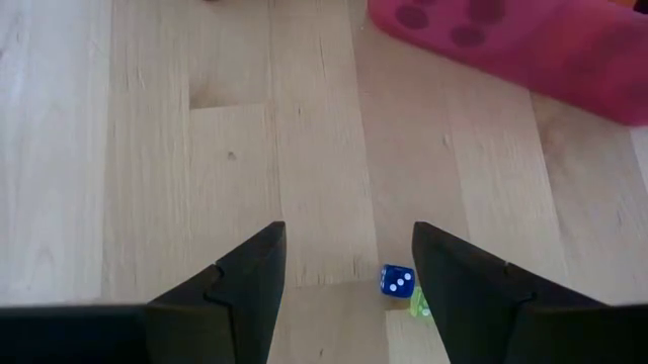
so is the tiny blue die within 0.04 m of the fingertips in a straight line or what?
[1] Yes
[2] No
2
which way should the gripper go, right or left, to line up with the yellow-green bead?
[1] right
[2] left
1
